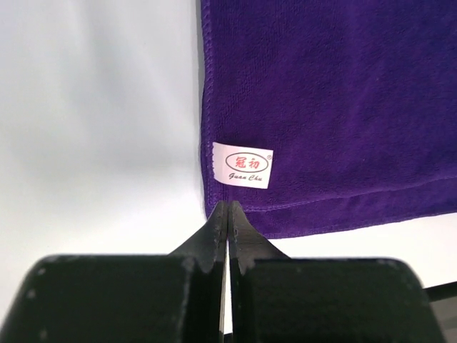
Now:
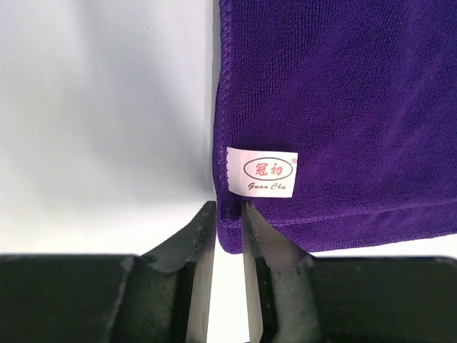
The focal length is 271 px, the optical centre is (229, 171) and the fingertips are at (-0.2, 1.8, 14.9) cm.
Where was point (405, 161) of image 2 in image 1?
[366, 150]
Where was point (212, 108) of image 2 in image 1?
[199, 109]
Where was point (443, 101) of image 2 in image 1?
[390, 98]
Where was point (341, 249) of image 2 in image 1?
[319, 233]
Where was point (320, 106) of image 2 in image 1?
[288, 104]
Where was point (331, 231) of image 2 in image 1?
[308, 217]
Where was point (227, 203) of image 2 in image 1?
[214, 189]
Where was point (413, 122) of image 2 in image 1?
[367, 117]
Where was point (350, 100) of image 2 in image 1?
[312, 99]
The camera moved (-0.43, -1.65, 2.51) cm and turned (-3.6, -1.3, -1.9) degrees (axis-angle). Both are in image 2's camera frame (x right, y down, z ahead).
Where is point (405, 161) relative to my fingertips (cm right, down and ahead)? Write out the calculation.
In image 1: (366, 150)
Lens distortion: too large to triangulate
Depth by eye ~ 16.1 cm
Right of the camera ~ 10.8 cm
Down from the camera ~ -0.6 cm
Offset = (right, down, depth) - fingertips = (10.8, -0.6, 16.1) - (-0.2, 1.8, 14.9) = (11.0, -2.4, 1.2) cm
Would closing now pinch that exact spot? no
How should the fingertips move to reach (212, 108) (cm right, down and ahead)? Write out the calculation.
In image 1: (199, 109)
Lens distortion: small
With the camera's turn undone = (199, 109) rotated by (3.6, 1.3, 1.9) degrees = (207, 90)
Parallax in y = 90 - 108 = -18 px
Pixels from centre = 90 - 171 = -81 px
Depth = (focal length * move down - pixels from centre * move ahead) / parallax = (271 * (-1.65) - (-81) * 2.51) / (-18) = (-447.15 - (-203.31)) / (-18) = -243.84 / (-18) = 13.5 cm
Right of the camera = (x - centre x) * depth / focal length = (212 - 229) * 13.5 / 271 = -0.8 cm
Down from the camera = (y - centre y) * depth / focal length = (108 - 171) * 13.5 / 271 = -3.1 cm
Offset = (right, down, depth) - fingertips = (-0.8, -3.1, 13.5) - (-0.2, 1.8, 14.9) = (-0.6, -4.9, -1.4) cm
Would closing now pinch that exact spot? no
